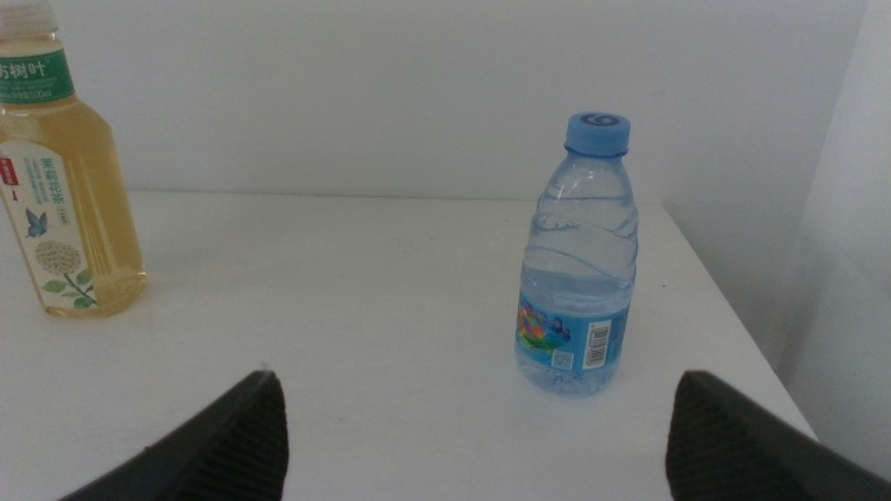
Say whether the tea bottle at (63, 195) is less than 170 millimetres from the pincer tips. No.
